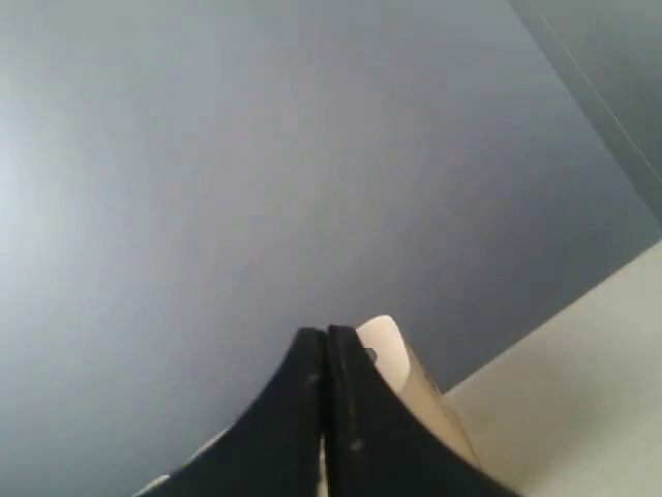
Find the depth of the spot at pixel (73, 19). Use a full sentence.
The camera sees the spot at pixel (73, 19) at a depth of 35.6 inches.
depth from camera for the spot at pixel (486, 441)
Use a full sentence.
The depth of the spot at pixel (486, 441) is 22.2 inches.
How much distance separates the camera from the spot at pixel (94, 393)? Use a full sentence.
From the viewpoint of this photo, the spot at pixel (94, 393) is 40.2 inches away.
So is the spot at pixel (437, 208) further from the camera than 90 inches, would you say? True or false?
false
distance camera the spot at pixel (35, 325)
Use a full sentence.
The spot at pixel (35, 325) sits 39.2 inches from the camera.
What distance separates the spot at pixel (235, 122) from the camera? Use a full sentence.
The spot at pixel (235, 122) has a depth from the camera of 36.7 inches.
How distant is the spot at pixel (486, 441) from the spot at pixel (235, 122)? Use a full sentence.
The spot at pixel (235, 122) and the spot at pixel (486, 441) are 26.0 inches apart.
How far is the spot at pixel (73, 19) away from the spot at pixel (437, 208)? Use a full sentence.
The Euclidean distance from the spot at pixel (73, 19) to the spot at pixel (437, 208) measures 28.8 inches.
